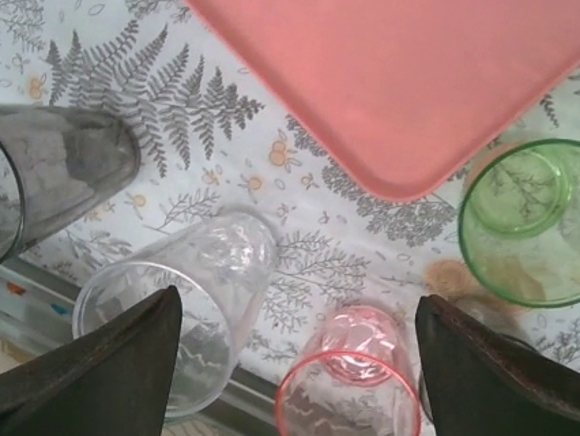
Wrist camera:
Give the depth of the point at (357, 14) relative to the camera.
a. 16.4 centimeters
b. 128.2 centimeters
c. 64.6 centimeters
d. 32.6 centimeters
d. 32.6 centimeters
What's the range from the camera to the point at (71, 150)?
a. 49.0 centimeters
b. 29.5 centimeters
b. 29.5 centimeters
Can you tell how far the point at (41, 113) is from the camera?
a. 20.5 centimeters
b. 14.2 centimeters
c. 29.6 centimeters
c. 29.6 centimeters
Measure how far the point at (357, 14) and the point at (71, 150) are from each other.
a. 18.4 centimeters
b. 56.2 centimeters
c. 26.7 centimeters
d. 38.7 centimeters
a. 18.4 centimeters
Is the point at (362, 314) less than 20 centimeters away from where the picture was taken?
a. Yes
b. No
b. No
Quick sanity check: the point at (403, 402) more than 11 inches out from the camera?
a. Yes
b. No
a. Yes
